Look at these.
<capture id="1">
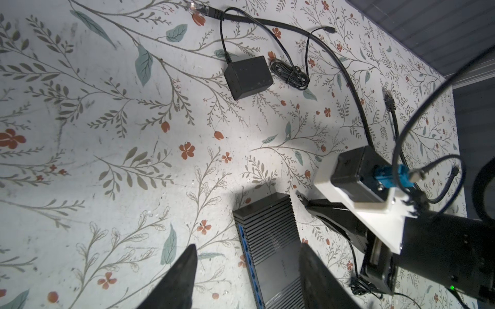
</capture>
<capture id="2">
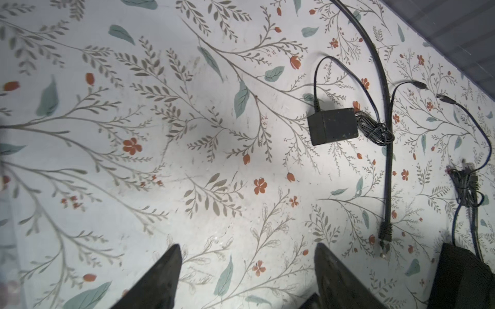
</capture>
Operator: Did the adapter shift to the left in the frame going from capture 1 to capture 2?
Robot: no
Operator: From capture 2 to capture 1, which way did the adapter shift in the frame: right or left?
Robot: left
